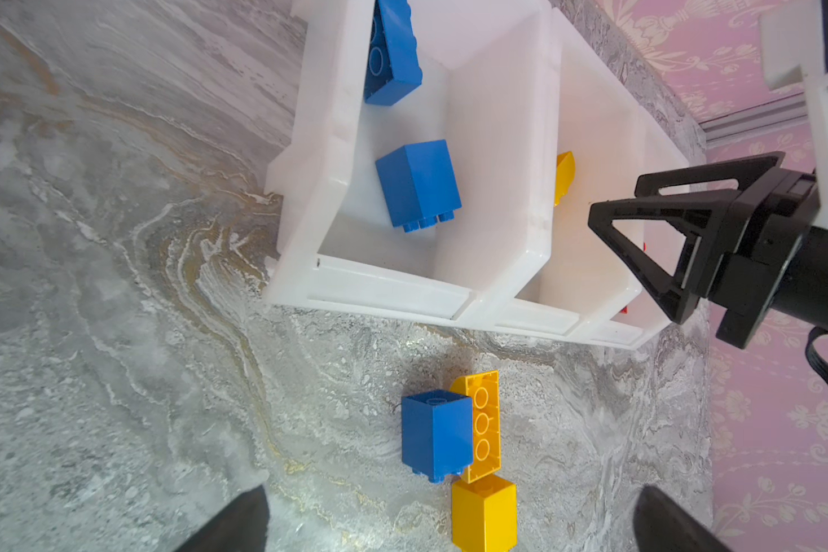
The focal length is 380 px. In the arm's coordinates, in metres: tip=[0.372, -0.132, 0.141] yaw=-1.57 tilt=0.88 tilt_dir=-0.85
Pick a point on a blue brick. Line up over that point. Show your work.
Blue brick: at (393, 75)
Where the gripper would land: (278, 413)
Gap right in the image ~ 0.043 m
Gap up in the image ~ 0.164 m
Image right, in the arm's axes = (cos(yaw), sin(yaw)) = (cos(-1.57), sin(-1.57)) = (0.001, -1.000)
Image up, in the arm's axes = (-sin(yaw), cos(yaw)) = (1.000, 0.001)
Move = gap right * image right + gap up * image up = 0.043 * (0.001, -1.000) + 0.164 * (1.000, 0.001) = (0.164, -0.043) m
Goal = tip + move = (0.372, -0.132) + (0.164, -0.043) = (0.536, -0.175) m
Length of the move = sqrt(0.164**2 + (-0.043)**2) = 0.170 m
Lined up before the move (within 0.02 m)? 0.170 >= 0.02, so no
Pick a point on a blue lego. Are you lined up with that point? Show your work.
Blue lego: at (438, 454)
Where the gripper would land: (278, 413)
Gap right in the image ~ 0.078 m
Gap up in the image ~ -0.029 m
Image right, in the arm's axes = (cos(yaw), sin(yaw)) = (cos(-1.57), sin(-1.57)) = (0.001, -1.000)
Image up, in the arm's axes = (-sin(yaw), cos(yaw)) = (1.000, 0.001)
Move = gap right * image right + gap up * image up = 0.078 * (0.001, -1.000) + (-0.029) * (1.000, 0.001) = (-0.029, -0.078) m
Goal = tip + move = (0.372, -0.132) + (-0.029, -0.078) = (0.343, -0.210) m
Length of the move = sqrt((-0.029)**2 + (-0.078)**2) = 0.083 m
Lined up (within 0.02 m)? 0.083 >= 0.02, so no
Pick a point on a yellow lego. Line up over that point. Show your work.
Yellow lego: at (483, 500)
Where the gripper would land: (278, 413)
Gap right in the image ~ 0.116 m
Gap up in the image ~ -0.065 m
Image right, in the arm's axes = (cos(yaw), sin(yaw)) = (cos(-1.57), sin(-1.57)) = (0.001, -1.000)
Image up, in the arm's axes = (-sin(yaw), cos(yaw)) = (1.000, 0.001)
Move = gap right * image right + gap up * image up = 0.116 * (0.001, -1.000) + (-0.065) * (1.000, 0.001) = (-0.065, -0.116) m
Goal = tip + move = (0.372, -0.132) + (-0.065, -0.116) = (0.307, -0.248) m
Length of the move = sqrt((-0.065)**2 + (-0.116)**2) = 0.133 m
Lined up before the move (within 0.02 m)? 0.133 >= 0.02, so no
